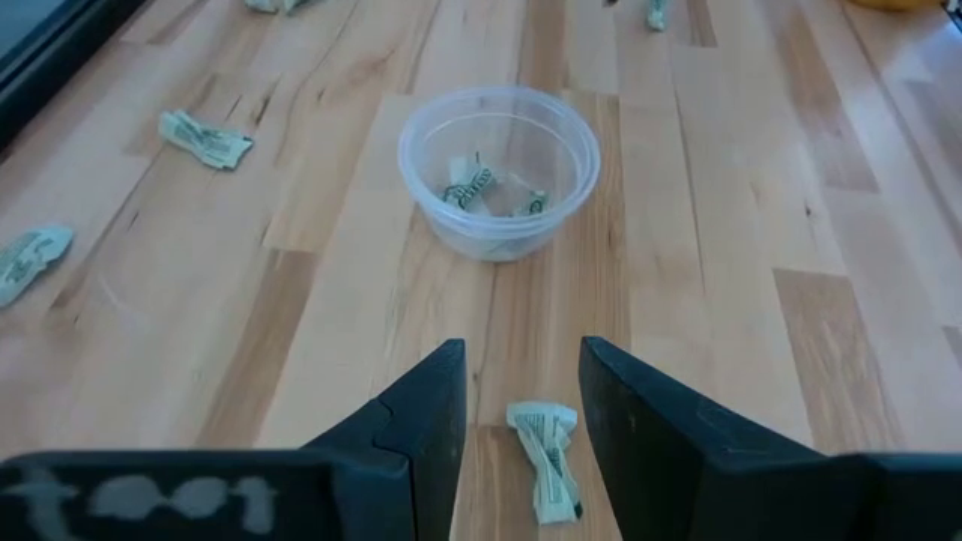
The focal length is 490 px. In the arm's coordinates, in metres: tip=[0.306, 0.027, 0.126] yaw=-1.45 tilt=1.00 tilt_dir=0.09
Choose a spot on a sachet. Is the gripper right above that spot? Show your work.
Sachet: pixel (546, 459)
Spot straight below the gripper: (492, 497)
Gap right in the picture: about 0.024 m
Gap up in the picture: about 0.015 m
Picture right, in the arm's axes = (cos(yaw), sin(yaw)) = (cos(-1.45), sin(-1.45)) = (0.121, -0.993)
Picture up, in the arm's axes = (-sin(yaw), cos(yaw)) = (0.993, 0.121)
Move = gap right * picture right + gap up * picture up = 0.024 * (0.121, -0.993) + 0.015 * (0.993, 0.121) = (0.018, -0.022) m
Target = tip + move = (0.306, 0.027) + (0.018, -0.022) = (0.324, 0.005) m
Length of the move = sqrt(0.018^2 + (-0.022)^2) = 0.028 m
Lined up (within 0.02 m)? 0.028 >= 0.02, so no
